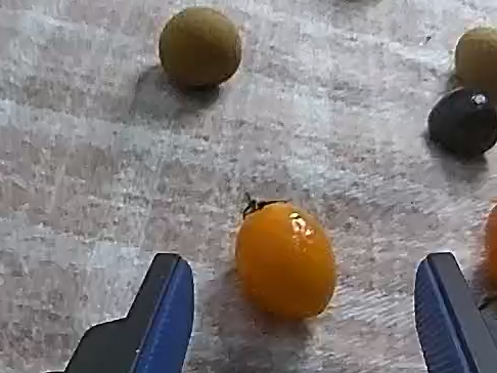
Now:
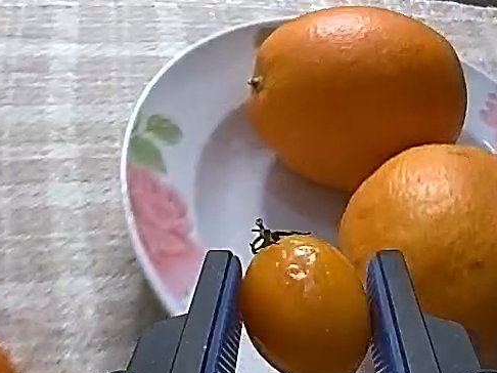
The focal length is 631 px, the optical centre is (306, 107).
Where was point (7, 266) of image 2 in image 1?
out of view
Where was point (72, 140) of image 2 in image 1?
out of view
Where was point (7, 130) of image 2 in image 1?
out of view
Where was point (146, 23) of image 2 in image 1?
out of view
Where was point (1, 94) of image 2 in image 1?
out of view
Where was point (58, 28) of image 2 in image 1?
out of view
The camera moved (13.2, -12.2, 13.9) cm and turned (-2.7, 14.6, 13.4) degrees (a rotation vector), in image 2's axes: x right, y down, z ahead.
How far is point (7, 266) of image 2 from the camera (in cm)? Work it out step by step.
Same point in image 1: out of view, so can't triangulate
Depth by eye ≈ 18.0 cm
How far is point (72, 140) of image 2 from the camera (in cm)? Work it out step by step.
Same point in image 1: out of view, so can't triangulate
Depth by eye ≈ 22.4 cm
